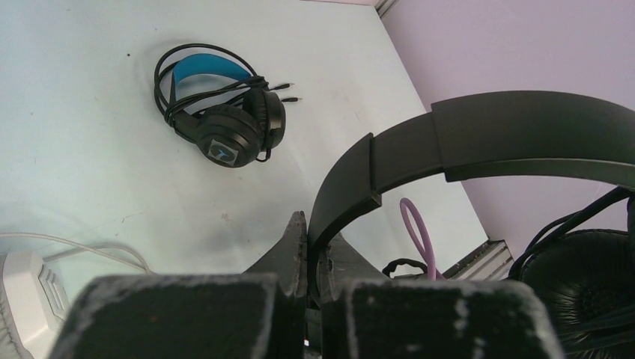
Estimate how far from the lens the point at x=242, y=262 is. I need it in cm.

~49.4 centimetres.

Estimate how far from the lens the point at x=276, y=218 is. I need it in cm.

~54.5 centimetres.

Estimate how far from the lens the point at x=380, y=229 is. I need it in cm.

~64.9 centimetres.

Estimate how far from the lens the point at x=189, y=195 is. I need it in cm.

~48.6 centimetres.

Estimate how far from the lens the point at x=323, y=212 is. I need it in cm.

~9.8 centimetres.

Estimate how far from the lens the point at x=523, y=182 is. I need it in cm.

~75.9 centimetres.

